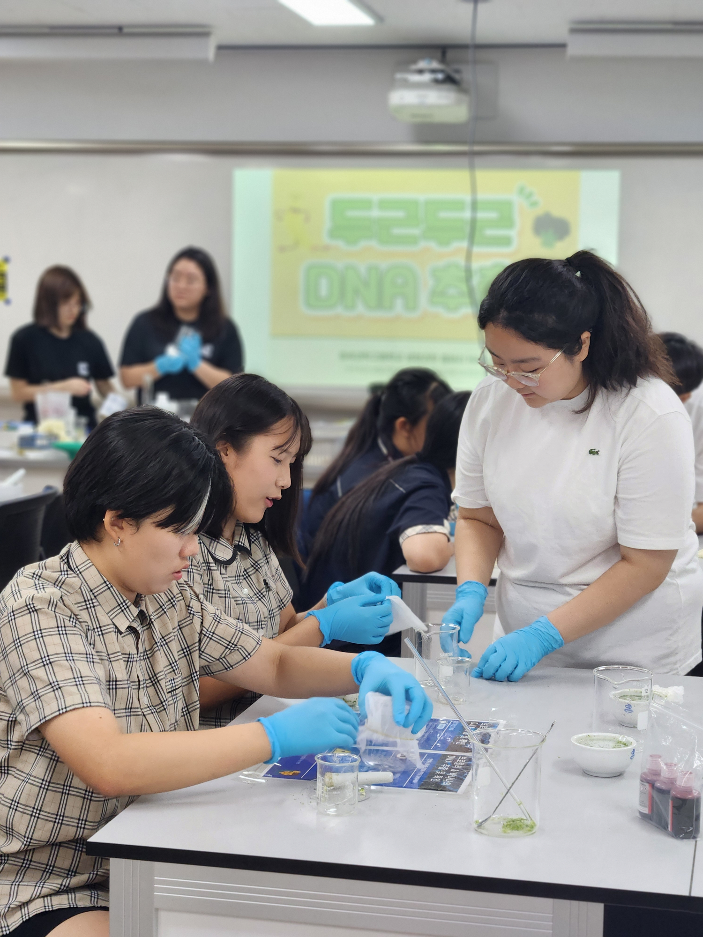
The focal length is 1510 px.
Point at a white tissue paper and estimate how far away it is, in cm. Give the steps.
Pixel: (386, 738)
Opposite edges: (369, 693), (399, 772)
Apparent size = sqrt((399 - 369)^2 + (772 - 693)^2) = 85 px
Actual size ≈ 12.6 cm
Depth = focal length * actual size / apparent size = 1510 * 12.6 / 85 = 223.8 cm
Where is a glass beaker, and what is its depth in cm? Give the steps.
Pixel: (507, 783)
Opposite edges: (500, 836), (514, 729)
Apparent size = sqrt((514 - 500)^2 + (836 - 729)^2) = 108 px
Actual size ≈ 14.6 cm
Depth = focal length * actual size / apparent size = 1510 * 14.6 / 108 = 204.1 cm
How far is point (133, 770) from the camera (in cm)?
207.6
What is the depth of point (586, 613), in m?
2.692
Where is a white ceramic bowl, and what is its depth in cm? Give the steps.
Pixel: (602, 752)
Opposite edges: (572, 749), (633, 756)
Apparent size = sqrt((633 - 572)^2 + (756 - 749)^2) = 61 px
Actual size ≈ 9.2 cm
Depth = focal length * actual size / apparent size = 1510 * 9.2 / 61 = 227.7 cm
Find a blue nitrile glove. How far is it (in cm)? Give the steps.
Pixel: (310, 728)
Opposite edges: (268, 736), (358, 718)
Apparent size = sqrt((358 - 268)^2 + (736 - 718)^2) = 92 px
Actual size ≈ 13.2 cm
Depth = focal length * actual size / apparent size = 1510 * 13.2 / 92 = 216.7 cm
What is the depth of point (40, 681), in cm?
210.0
